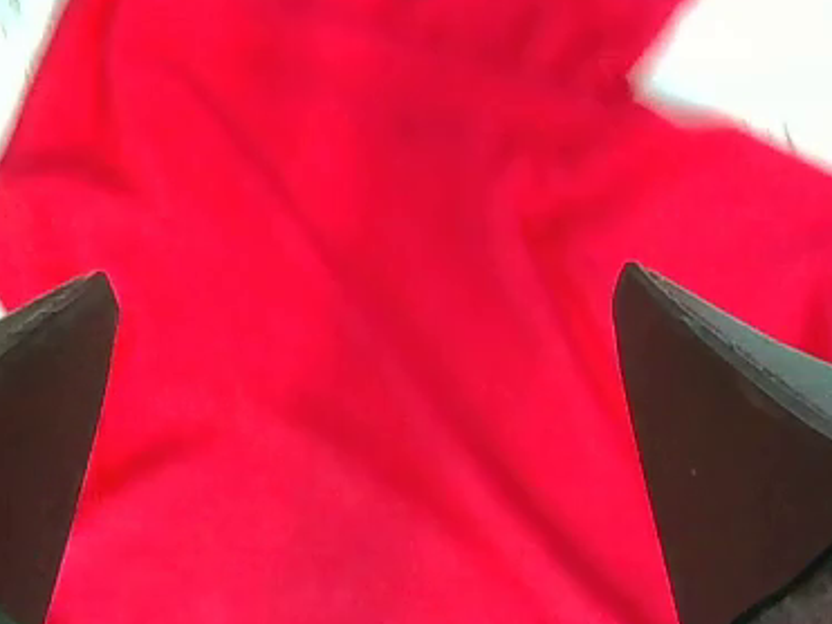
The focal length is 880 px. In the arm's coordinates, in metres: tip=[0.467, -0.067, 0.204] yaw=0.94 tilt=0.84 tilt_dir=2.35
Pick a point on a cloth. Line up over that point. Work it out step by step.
Cloth: pixel (359, 164)
Where the gripper would land: (282, 209)
Gap right in the picture ≈ 0.029 m
Gap up in the picture ≈ 0.016 m
Picture right, in the arm's axes = (cos(yaw), sin(yaw)) = (cos(0.94), sin(0.94)) = (0.590, 0.808)
Picture up, in the arm's axes = (-sin(yaw), cos(yaw)) = (-0.808, 0.590)
Move = gap right × picture right + gap up × picture up = 0.029 × (0.590, 0.808) + 0.016 × (-0.808, 0.590) = (0.004, 0.033) m
Target = tip + move = (0.467, -0.067) + (0.004, 0.033) = (0.471, -0.034) m
Distance to move = √(0.004² + 0.033²) = 0.033 m
Lined up already (within 0.02 m)? 0.033 ≥ 0.02, so no
